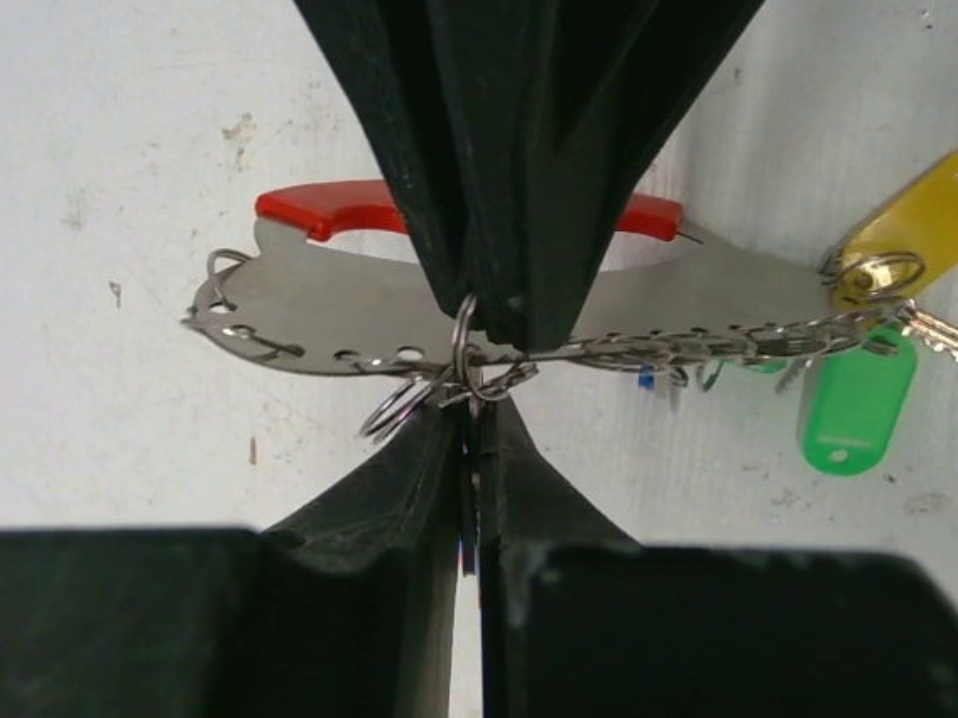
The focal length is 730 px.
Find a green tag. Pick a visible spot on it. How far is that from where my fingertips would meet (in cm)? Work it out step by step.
Where the fingertips would meet: at (474, 405), depth ≈ 14.9 cm
Green tag: at (854, 404), depth ≈ 19.4 cm
Ahead = object depth - fingertip depth = 19.4 - 14.9 = 4.5 cm
Right of the fingertips ≈ 10.0 cm
Down from the fingertips ≈ 0.5 cm
Straight-line distance = √(ahead² + right² + down²) = √(4.5² + 10.0² + 0.5²) = 11.0 cm
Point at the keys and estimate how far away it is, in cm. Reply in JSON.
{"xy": [955, 343], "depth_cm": 19.1}
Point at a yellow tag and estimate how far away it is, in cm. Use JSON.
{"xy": [933, 215], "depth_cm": 18.6}
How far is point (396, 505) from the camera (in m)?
0.086
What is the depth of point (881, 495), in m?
0.207
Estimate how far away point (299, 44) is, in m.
0.254
